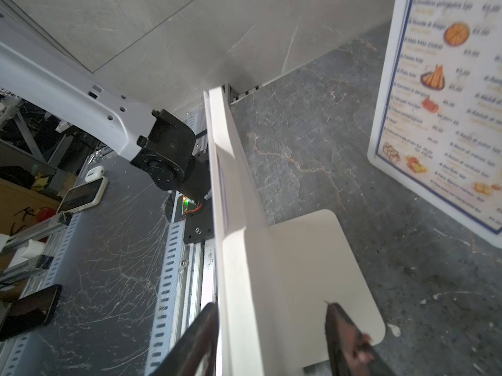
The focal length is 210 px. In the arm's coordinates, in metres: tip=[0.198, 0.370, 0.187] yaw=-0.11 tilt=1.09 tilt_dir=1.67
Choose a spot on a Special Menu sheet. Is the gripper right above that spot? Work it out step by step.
Special Menu sheet: pixel (485, 131)
Going straight down, the gripper lands at: (276, 311)
Error right in the picture ≈ 0.151 m
Error up in the picture ≈ 0.120 m
Picture right, in the arm's axes = (cos(yaw), sin(yaw)) = (cos(-0.11), sin(-0.11)) = (0.994, -0.110)
Picture up, in the arm's axes = (-sin(yaw), cos(yaw)) = (0.110, 0.994)
Move = error right * picture right + error up * picture up = 0.151 * (0.994, -0.110) + 0.120 * (0.110, 0.994) = (0.163, 0.103) m
Target = tip + move = (0.198, 0.370) + (0.163, 0.103) = (0.361, 0.473) m
Length of the move = sqrt(0.163^2 + 0.103^2) = 0.193 m
Lined up (within 0.02 m)? 0.193 >= 0.02, so no
